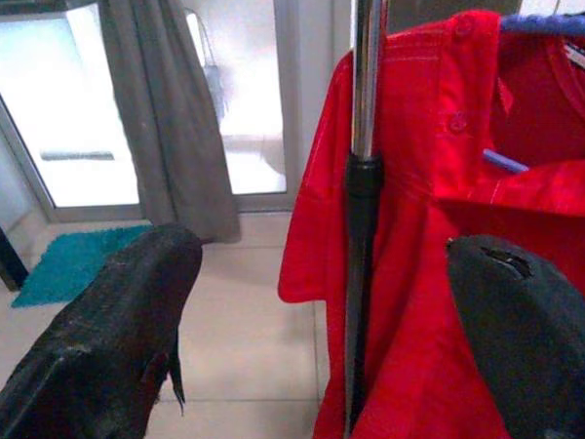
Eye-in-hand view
1. What's nearer the camera in this picture, the point at column 119, row 22 or the point at column 84, row 37?
[A] the point at column 119, row 22 [B] the point at column 84, row 37
[A] the point at column 119, row 22
2. What's nearer the camera in this picture, the point at column 151, row 267 or the point at column 390, row 261?
[A] the point at column 390, row 261 [B] the point at column 151, row 267
[B] the point at column 151, row 267
3. What's nearer the camera in this picture, the point at column 381, row 310 or the point at column 253, row 1?
[A] the point at column 253, row 1 [B] the point at column 381, row 310
[B] the point at column 381, row 310
4. Quick one: depth of the point at column 38, row 11?
[A] 730 mm [B] 1105 mm [C] 1673 mm [D] 482 mm
[B] 1105 mm
5. How long would a straight line from the point at column 253, row 1 to the point at column 381, row 310 be?
[A] 962 mm [B] 441 mm [C] 202 mm
[A] 962 mm
